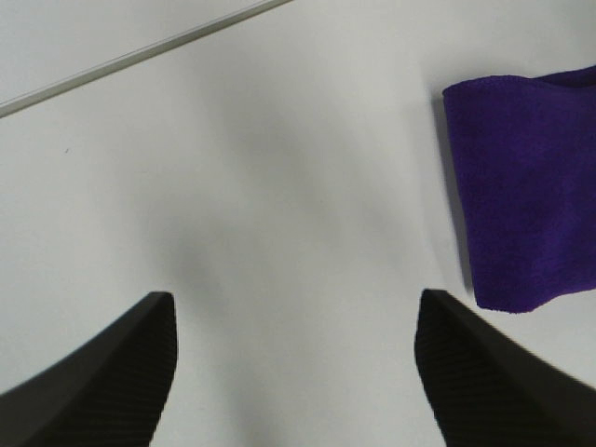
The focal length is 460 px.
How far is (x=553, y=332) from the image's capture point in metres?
0.269

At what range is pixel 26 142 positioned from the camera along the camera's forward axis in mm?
257

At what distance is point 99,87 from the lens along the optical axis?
262 mm

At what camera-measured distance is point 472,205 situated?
10.40 inches

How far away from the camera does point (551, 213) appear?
27.1 cm

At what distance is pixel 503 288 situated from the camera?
26.5cm

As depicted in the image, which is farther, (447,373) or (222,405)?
(222,405)

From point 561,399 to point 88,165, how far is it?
0.249 meters

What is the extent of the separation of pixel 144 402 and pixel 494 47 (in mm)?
275

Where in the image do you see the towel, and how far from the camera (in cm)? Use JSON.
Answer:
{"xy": [521, 186], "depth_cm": 26.6}

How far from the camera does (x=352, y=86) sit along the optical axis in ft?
0.897

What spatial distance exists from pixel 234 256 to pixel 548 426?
20.7 cm

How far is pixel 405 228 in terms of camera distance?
26.8cm

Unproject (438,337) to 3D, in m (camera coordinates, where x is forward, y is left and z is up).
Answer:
(0.106, -0.033, -0.031)

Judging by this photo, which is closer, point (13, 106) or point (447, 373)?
point (447, 373)

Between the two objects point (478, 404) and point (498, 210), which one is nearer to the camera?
point (478, 404)

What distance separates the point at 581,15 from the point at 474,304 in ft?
0.630

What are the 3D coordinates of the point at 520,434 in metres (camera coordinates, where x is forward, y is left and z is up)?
(0.072, -0.035, -0.036)
